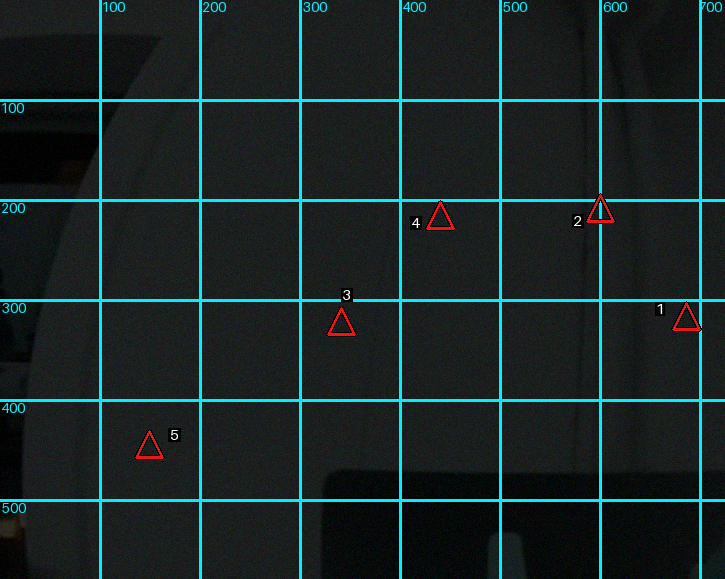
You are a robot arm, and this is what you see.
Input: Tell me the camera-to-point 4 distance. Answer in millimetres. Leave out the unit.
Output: 782
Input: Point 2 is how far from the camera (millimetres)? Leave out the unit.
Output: 826
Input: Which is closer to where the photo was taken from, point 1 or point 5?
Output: point 5
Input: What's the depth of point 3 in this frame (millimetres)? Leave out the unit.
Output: 666
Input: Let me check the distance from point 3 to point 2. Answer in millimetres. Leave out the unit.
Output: 685
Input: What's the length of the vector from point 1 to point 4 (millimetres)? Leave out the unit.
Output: 763
